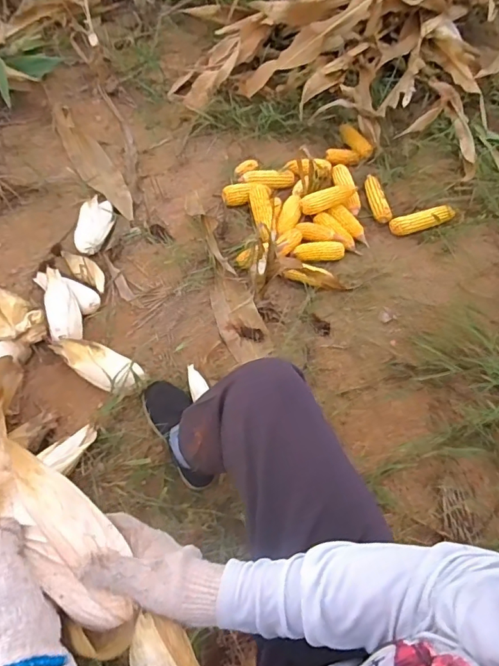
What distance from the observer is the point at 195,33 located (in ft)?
6.233

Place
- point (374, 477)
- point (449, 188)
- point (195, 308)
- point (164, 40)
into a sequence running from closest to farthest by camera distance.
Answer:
point (374, 477) < point (195, 308) < point (449, 188) < point (164, 40)

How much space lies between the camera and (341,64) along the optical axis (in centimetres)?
159.7

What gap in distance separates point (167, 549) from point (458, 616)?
26.5 centimetres

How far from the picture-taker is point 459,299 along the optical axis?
1.145 meters

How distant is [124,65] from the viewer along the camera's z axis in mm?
1592

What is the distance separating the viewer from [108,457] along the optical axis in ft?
3.149

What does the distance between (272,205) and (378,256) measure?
12.64 inches

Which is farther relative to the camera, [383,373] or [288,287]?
[288,287]

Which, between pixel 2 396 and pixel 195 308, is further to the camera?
pixel 195 308

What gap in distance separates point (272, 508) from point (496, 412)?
66.6cm

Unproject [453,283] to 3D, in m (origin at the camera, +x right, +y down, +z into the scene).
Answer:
(0.532, -0.128, 1.193)

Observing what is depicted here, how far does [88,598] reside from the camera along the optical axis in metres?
0.424

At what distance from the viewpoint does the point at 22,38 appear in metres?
1.619

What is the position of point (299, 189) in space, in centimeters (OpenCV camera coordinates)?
(14.8, -41.0, 137.1)

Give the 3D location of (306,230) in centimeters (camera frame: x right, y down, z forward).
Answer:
(15.9, -27.9, 129.8)

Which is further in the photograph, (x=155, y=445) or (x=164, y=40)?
(x=164, y=40)

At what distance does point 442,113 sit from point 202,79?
816 millimetres

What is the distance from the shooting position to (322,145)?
5.061 ft

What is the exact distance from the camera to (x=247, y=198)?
52.20 inches

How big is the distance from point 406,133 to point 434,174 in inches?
8.03

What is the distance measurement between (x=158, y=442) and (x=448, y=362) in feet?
2.152

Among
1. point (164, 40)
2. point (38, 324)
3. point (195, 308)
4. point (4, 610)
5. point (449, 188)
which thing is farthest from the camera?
point (164, 40)
